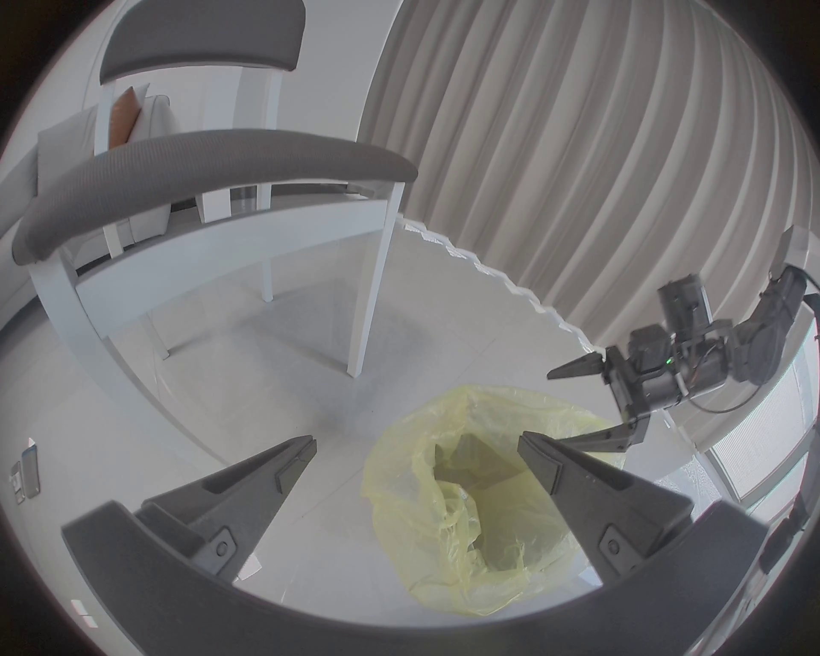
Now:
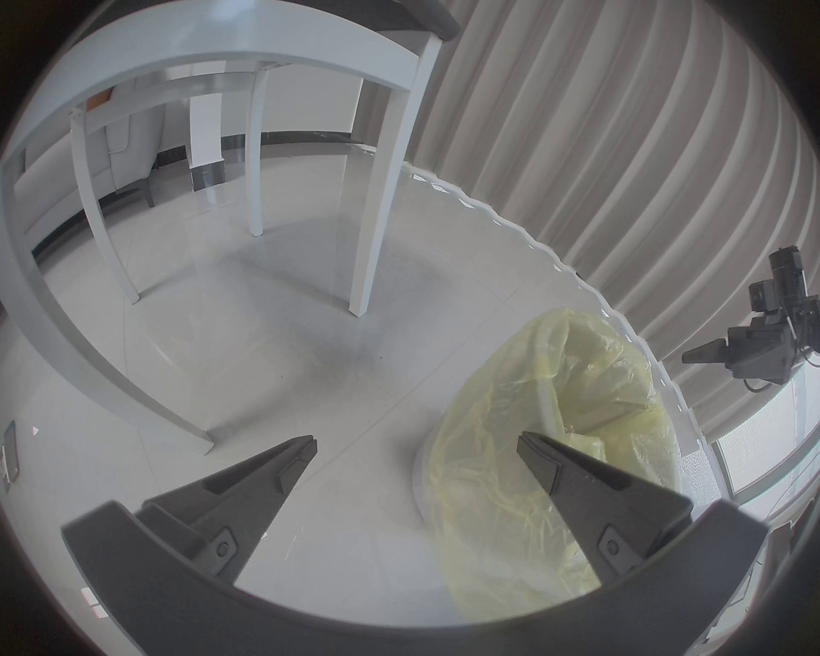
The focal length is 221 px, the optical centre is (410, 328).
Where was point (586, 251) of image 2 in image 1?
[565, 292]
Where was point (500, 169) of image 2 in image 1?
[483, 220]
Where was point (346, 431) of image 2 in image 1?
[345, 469]
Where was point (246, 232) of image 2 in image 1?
[258, 298]
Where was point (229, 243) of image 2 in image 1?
[244, 308]
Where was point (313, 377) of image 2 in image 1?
[319, 428]
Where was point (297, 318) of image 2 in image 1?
[305, 379]
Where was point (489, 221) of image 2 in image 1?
[473, 270]
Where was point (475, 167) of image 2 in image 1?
[460, 219]
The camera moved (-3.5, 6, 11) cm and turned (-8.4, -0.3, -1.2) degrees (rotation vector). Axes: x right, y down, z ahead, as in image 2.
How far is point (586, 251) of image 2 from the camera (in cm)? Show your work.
Same point in image 1: (565, 292)
Lens distortion: too large to triangulate
Depth ≈ 93.1 cm
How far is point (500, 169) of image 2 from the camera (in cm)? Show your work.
Same point in image 1: (483, 220)
Lens distortion: too large to triangulate
Depth ≈ 102.3 cm
